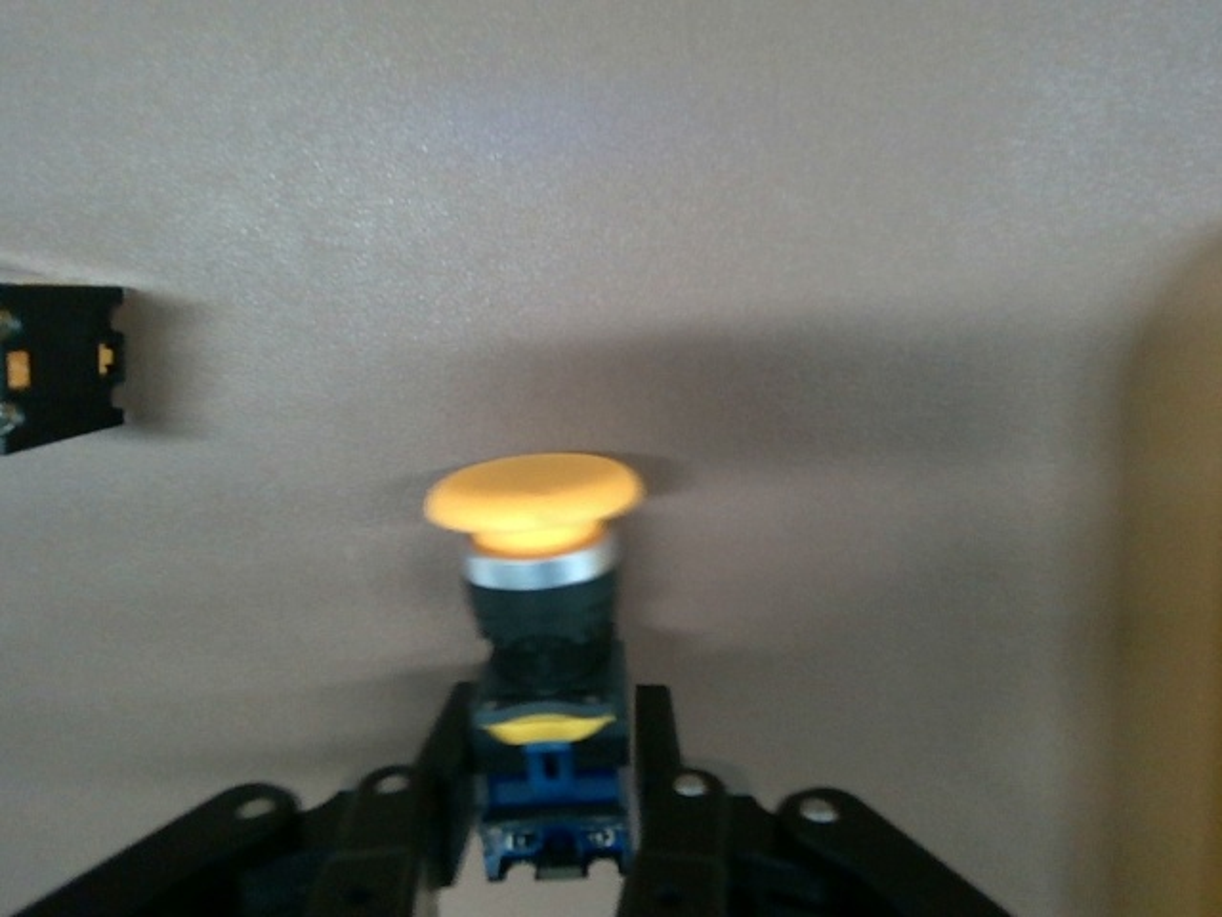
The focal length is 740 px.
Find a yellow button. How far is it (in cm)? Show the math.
Position in the image: (545, 505)
Opposite edges: (429, 517), (641, 494)
Apparent size = √((641 − 429)² + (517 − 494)²) = 213 px
True size ≈ 4.0 cm
Depth = focal length × true size / apparent size = 740 × 4.0 / 213 = 13.9 cm
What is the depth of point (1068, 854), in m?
0.174
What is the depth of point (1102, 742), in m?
0.167
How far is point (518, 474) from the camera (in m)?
0.145
